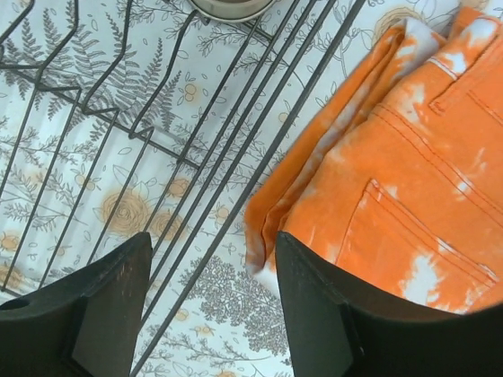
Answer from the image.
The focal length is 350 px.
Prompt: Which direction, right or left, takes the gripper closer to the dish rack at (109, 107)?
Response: Left.

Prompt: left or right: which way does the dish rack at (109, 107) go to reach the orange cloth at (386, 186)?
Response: Right.

